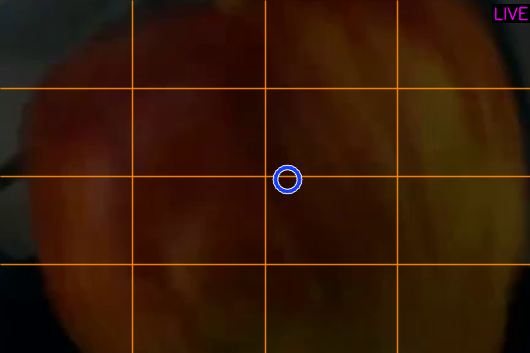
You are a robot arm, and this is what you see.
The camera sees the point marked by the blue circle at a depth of 5.3 centimetres.
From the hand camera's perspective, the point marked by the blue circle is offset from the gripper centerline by 3.6 centimetres up.
